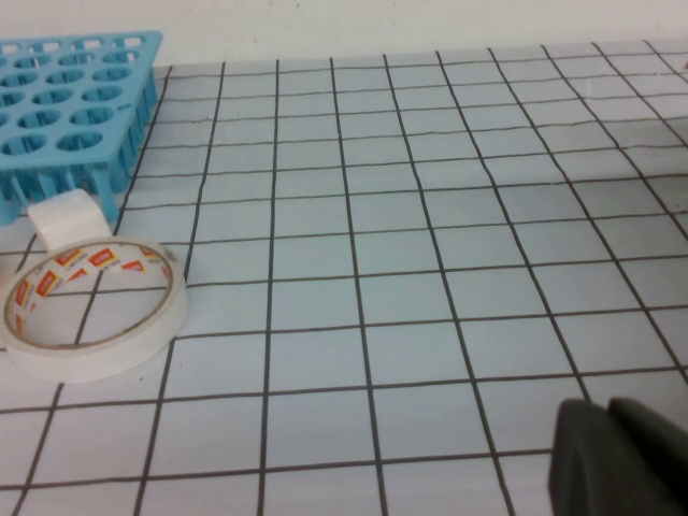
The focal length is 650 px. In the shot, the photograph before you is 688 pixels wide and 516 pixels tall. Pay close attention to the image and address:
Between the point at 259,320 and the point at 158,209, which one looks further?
the point at 158,209

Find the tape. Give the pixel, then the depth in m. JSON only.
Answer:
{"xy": [97, 362], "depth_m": 0.295}

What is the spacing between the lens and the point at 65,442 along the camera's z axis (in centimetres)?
27.6

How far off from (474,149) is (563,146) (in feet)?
0.21

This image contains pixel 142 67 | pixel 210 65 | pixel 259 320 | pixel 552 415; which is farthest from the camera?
pixel 210 65

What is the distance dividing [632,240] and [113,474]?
0.993 ft

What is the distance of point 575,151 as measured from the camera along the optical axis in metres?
0.46

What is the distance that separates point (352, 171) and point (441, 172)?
0.06 m

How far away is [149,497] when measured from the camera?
25.7cm

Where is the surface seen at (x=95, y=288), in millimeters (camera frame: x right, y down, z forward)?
(-129, 12, 349)

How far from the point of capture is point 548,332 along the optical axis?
323 mm

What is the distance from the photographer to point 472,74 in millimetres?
554

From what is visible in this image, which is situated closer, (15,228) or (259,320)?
(259,320)

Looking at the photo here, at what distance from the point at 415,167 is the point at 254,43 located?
0.22 m

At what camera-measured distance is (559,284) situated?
35.0cm

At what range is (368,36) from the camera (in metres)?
0.58

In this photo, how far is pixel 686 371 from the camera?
30.4cm

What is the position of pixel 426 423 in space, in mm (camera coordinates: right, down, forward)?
(39, 68, 282)
